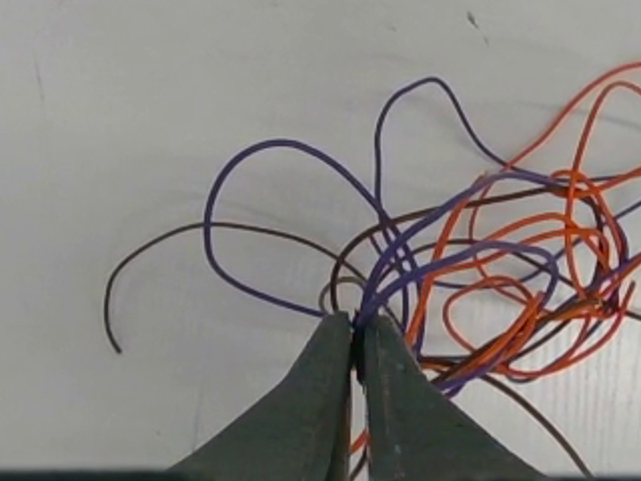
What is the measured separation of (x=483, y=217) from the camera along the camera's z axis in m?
0.320

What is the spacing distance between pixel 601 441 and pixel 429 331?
0.271ft

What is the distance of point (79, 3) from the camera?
1.127 ft

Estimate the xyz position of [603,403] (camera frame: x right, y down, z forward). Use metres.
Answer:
(0.113, 0.066, 0.311)

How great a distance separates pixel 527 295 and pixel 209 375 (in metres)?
0.135

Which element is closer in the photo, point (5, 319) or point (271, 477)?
point (271, 477)

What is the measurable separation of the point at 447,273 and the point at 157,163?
0.130m

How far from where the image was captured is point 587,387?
0.312m

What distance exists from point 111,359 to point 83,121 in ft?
0.335

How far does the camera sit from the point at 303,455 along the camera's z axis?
0.082 metres

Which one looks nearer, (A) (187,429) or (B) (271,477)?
(B) (271,477)

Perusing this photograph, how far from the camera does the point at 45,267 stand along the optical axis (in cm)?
33.7

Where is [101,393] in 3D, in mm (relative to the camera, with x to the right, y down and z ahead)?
(-94, 64, 331)

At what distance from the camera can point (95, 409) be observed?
0.331 meters

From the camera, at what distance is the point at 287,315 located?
1.066 feet

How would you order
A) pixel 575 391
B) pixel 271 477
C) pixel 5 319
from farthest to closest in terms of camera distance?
pixel 5 319 > pixel 575 391 > pixel 271 477

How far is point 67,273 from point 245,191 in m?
0.083

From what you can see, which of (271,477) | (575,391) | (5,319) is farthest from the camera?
(5,319)

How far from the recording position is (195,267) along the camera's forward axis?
330mm

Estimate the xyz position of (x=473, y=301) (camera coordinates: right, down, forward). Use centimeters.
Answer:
(6.0, 2.5, 31.8)

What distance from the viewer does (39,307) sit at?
0.336 meters

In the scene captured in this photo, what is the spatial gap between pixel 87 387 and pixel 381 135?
6.38 inches

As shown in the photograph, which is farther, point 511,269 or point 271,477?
point 511,269
